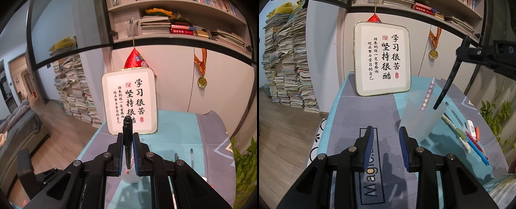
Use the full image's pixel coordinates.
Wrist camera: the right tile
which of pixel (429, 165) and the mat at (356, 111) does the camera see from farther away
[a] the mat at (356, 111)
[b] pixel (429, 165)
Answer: a
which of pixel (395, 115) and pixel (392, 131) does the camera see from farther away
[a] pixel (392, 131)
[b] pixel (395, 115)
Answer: b
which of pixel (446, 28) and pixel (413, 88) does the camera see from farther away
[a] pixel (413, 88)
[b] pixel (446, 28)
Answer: b
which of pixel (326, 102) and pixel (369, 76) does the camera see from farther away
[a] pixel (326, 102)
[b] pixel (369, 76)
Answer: a
